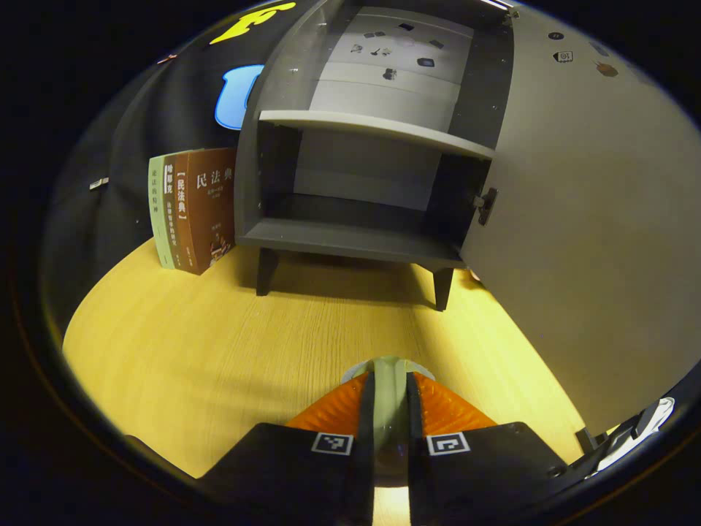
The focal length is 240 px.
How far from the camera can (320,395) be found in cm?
25.0

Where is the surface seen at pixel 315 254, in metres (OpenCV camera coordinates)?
(-0.083, -0.023, 0.553)

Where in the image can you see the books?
(190, 208)

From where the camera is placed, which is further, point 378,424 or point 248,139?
point 248,139

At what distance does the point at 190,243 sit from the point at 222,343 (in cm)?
24.1

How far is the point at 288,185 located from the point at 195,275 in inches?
12.35

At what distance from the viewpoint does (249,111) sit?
0.23 meters

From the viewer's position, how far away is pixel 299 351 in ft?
1.02

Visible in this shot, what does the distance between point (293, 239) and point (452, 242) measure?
274 mm

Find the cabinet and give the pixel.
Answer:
[362, 241]

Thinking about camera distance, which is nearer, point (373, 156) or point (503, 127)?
point (503, 127)

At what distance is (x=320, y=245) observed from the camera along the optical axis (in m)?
0.33

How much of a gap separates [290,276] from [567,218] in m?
0.46

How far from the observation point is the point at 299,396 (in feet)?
0.80

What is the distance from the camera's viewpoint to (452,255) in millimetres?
351

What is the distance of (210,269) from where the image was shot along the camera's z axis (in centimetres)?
45.0

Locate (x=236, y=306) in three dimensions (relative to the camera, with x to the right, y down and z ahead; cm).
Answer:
(-20.3, 8.4, 37.0)

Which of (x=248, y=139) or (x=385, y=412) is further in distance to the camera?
(x=248, y=139)

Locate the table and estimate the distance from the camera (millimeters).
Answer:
(201, 351), 274 millimeters

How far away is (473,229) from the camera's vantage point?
31.4 centimetres
